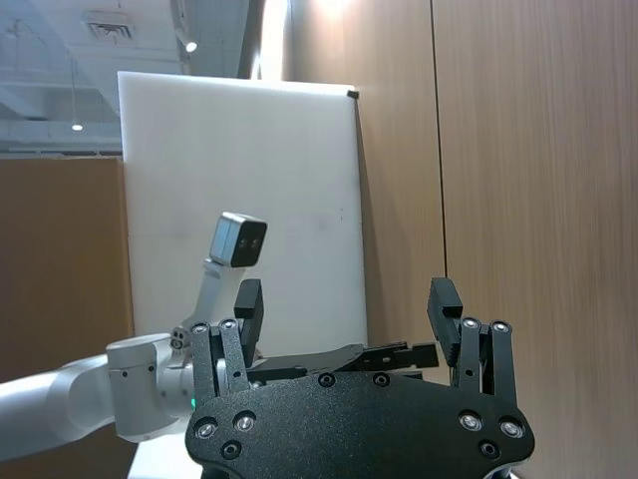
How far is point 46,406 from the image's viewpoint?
0.335 meters

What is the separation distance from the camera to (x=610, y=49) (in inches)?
13.84

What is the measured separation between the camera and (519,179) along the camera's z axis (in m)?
0.466

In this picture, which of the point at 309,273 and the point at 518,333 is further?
the point at 309,273

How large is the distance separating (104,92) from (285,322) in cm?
354.1

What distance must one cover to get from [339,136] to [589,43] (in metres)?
0.589

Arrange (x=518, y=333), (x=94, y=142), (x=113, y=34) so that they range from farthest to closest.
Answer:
1. (x=94, y=142)
2. (x=113, y=34)
3. (x=518, y=333)

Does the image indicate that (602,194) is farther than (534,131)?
No

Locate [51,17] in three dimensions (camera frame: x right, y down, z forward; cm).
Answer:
(-181.0, -149.0, 260.7)

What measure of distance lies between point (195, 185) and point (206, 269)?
1.801ft

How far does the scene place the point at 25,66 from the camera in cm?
322.7

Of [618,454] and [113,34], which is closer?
[618,454]

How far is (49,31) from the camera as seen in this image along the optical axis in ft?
9.549

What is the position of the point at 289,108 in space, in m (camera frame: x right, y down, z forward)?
(-0.071, -0.295, 0.882)

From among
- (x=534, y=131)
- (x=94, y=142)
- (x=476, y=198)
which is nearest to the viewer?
(x=534, y=131)

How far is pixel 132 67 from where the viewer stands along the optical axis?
330.4cm

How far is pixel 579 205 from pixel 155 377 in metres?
0.443

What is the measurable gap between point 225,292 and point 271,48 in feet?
6.263

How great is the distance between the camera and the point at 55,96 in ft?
11.716

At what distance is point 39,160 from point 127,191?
16.1 cm

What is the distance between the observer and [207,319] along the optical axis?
333 mm

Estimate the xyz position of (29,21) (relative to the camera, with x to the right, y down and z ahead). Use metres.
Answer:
(-2.101, -1.570, 2.802)

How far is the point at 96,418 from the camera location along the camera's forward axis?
1.169 ft
